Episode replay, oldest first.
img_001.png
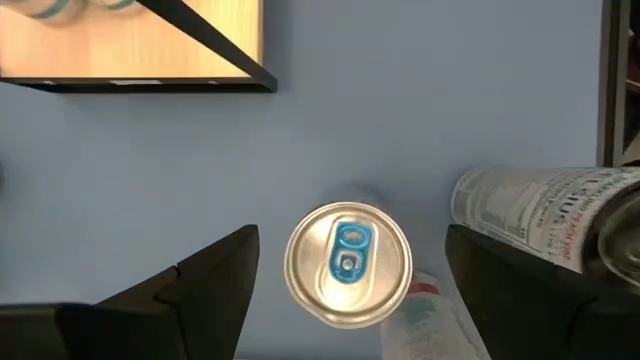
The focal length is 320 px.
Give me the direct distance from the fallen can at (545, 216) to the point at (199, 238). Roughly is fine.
24 cm
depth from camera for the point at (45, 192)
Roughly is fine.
28 cm
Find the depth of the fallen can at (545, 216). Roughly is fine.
13 cm
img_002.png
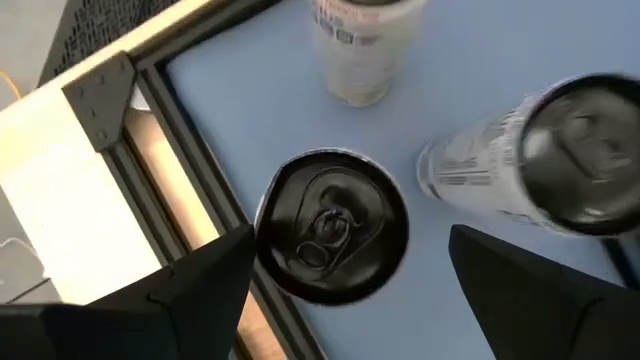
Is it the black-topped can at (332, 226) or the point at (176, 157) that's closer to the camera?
the black-topped can at (332, 226)
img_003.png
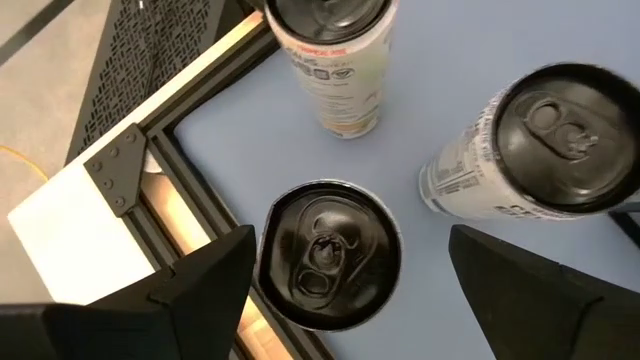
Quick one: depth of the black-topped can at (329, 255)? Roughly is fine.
11 cm
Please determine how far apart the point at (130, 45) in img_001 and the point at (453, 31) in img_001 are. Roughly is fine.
23 cm
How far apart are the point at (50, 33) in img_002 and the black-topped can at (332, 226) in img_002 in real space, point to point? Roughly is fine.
131 cm
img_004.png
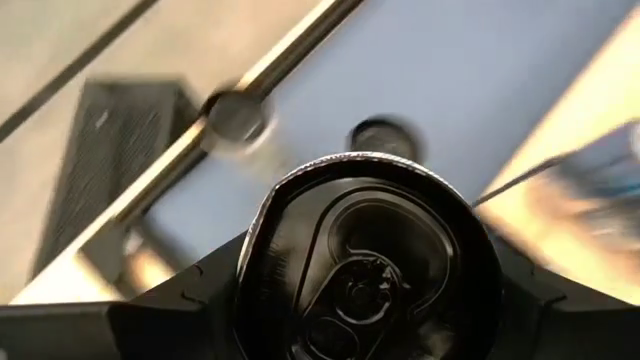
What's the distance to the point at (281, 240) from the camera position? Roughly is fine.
7 cm
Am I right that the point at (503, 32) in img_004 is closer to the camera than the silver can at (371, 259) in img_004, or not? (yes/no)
no
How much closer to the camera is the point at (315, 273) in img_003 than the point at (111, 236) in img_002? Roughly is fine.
15 cm
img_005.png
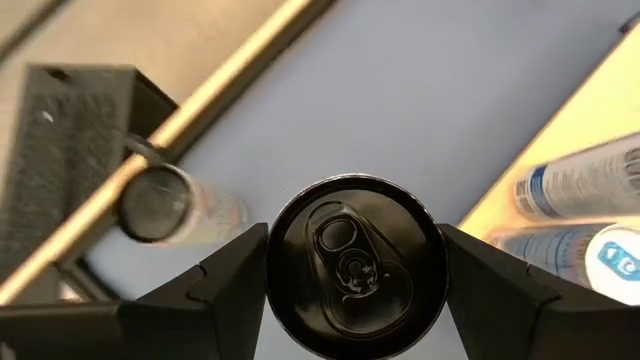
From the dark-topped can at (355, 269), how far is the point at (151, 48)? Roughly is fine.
148 cm
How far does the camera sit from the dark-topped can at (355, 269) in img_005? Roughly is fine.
9 cm
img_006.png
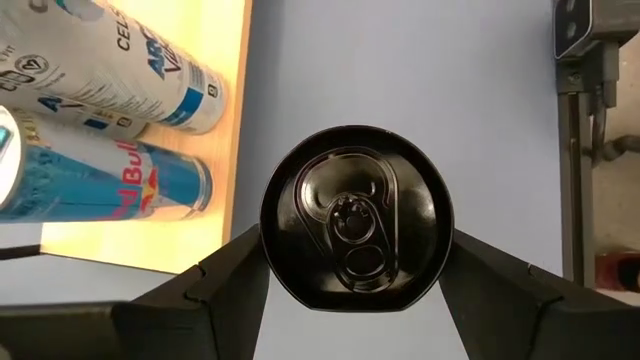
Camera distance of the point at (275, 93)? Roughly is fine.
29 cm
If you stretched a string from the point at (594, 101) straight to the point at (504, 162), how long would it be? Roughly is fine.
7 cm
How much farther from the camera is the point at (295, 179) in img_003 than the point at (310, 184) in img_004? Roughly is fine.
20 cm
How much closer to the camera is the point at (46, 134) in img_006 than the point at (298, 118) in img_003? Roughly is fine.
14 cm
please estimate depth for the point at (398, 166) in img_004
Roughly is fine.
7 cm
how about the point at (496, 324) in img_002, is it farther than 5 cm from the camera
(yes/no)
yes
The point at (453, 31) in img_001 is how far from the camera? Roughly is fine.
23 cm
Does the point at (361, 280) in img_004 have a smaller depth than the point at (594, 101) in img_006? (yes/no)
yes
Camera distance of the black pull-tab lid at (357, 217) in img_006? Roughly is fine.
9 cm
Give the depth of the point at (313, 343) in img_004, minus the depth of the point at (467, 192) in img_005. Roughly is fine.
-30 cm
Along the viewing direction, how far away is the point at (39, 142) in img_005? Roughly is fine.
63 cm
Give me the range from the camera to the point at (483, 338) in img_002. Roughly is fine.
25 cm
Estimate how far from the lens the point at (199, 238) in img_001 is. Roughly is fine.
27 cm
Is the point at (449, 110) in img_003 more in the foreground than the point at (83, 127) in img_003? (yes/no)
yes
